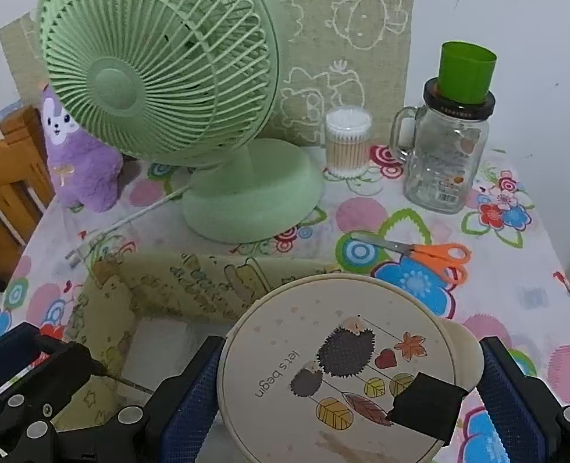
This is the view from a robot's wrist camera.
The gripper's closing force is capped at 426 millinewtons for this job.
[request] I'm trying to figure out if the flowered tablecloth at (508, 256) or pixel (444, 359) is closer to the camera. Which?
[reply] Pixel (444, 359)
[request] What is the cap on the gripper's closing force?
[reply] The closing force is capped at 426 millinewtons.
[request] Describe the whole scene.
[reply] A table with a flowered cloth holds a green fan, a toothpick container, a glass jar mug with a green cup on top, and orange-handled scissors. A purple plush toy sits behind the fan, and a fabric-lined container is in front of it. A black gripper is close to a round, cream-coloured plate-like item decorated with hedgehogs and leaves.
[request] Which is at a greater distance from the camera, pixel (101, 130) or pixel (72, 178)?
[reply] Pixel (72, 178)
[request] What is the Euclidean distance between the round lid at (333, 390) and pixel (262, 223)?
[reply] About 0.303 metres
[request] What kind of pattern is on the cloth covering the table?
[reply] Colourful flowers and circles
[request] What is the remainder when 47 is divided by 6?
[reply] 5
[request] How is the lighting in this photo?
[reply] Bright and fairly even
